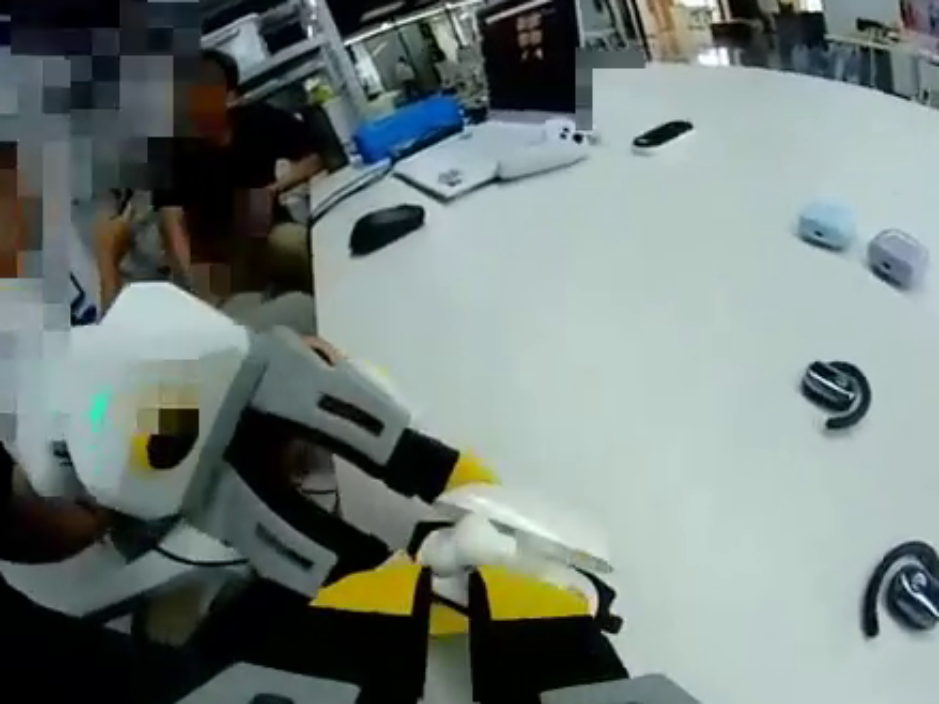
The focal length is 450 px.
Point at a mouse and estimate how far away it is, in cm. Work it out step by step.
Pixel: (379, 227)
Edges: (351, 238), (424, 214)
Size in the image = √((424 - 351)² + (238 - 214)²) = 77 px
Actual size ≈ 9.2 cm
Distance = focal length · actual size / size in the image = 450 · 9.2 / 77 = 53.8 cm
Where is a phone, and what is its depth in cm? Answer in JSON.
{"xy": [670, 131], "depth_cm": 49.3}
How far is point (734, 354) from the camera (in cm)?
22.2
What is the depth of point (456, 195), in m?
0.577
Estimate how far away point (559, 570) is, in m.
0.126
